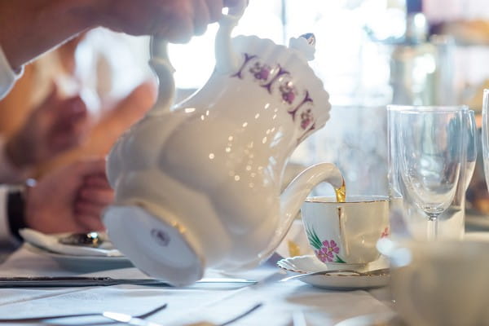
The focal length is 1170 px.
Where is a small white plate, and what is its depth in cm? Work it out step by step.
Pixel: (335, 278)
Opposite edges: (279, 266), (388, 281)
Apparent span = sqrt((388 - 279)^2 + (281 - 266)^2) = 110 px
True span: about 11.5 cm
Depth = focal length * true span / apparent span = 1170 * 11.5 / 110 = 122.3 cm
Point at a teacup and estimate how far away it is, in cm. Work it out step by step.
Pixel: (345, 228)
Opposite edges: (305, 229), (388, 228)
Apparent span = sqrt((388 - 305)^2 + (229 - 228)^2) = 83 px
True span: about 9.1 cm
Depth = focal length * true span / apparent span = 1170 * 9.1 / 83 = 128.3 cm
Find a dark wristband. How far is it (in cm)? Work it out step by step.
Pixel: (15, 212)
Opposite edges: (15, 190), (17, 238)
Apparent span = sqrt((17 - 15)^2 + (238 - 190)^2) = 48 px
True span: about 7.6 cm
Depth = focal length * true span / apparent span = 1170 * 7.6 / 48 = 185.2 cm
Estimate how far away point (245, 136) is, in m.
1.097
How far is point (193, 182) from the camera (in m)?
1.057
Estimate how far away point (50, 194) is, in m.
1.830
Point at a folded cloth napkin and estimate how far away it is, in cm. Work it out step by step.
Pixel: (63, 248)
Opposite edges: (19, 232), (121, 255)
Apparent span = sqrt((121 - 19)^2 + (255 - 232)^2) = 105 px
True span: about 13.0 cm
Depth = focal length * true span / apparent span = 1170 * 13.0 / 105 = 144.9 cm
